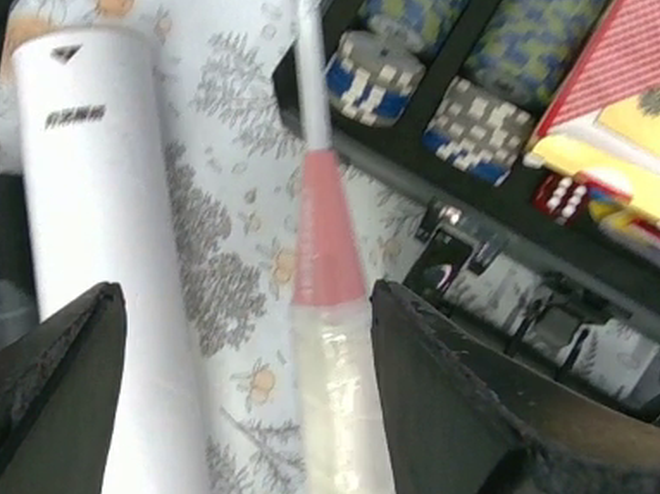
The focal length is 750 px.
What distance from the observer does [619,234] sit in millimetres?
325

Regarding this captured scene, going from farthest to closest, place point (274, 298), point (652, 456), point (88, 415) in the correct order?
1. point (274, 298)
2. point (88, 415)
3. point (652, 456)

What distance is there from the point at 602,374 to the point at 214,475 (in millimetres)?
186

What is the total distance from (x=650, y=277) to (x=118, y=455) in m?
0.23

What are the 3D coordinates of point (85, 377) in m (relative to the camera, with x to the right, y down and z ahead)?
(-0.039, 0.021, 0.115)

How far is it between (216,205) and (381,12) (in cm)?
12.5

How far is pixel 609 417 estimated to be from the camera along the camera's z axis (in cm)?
8.6

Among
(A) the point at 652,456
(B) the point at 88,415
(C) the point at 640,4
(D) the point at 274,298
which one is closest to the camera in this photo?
(A) the point at 652,456

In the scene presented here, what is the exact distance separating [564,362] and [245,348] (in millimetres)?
148

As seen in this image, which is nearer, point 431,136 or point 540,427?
point 540,427

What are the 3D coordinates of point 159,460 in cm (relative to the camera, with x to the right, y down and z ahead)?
(-7.1, 8.8, 30.6)

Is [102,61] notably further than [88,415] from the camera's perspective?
Yes

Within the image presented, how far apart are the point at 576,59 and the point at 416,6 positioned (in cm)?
7.1

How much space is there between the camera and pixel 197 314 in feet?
1.21

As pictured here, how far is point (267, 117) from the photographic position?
14.86 inches

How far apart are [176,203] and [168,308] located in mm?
72

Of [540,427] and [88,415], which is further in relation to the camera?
[88,415]

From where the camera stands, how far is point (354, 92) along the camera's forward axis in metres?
0.32

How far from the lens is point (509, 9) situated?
0.32 metres

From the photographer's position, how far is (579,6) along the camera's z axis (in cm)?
31.6

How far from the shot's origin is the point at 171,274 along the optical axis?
32.7cm

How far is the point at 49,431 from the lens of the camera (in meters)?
0.10

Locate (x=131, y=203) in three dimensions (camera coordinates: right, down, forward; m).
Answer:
(-0.087, -0.019, 0.318)
